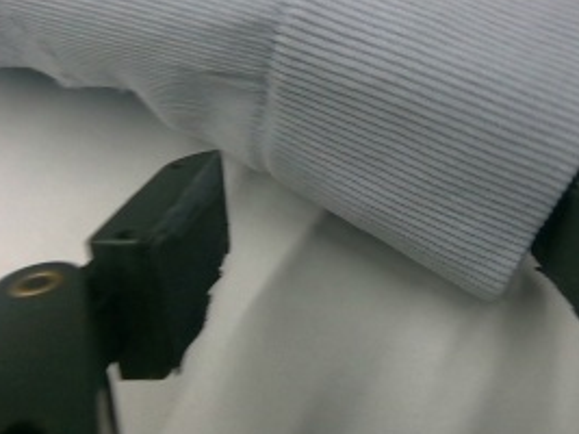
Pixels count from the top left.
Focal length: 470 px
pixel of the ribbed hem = 443,137
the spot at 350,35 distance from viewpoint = 3.5 inches
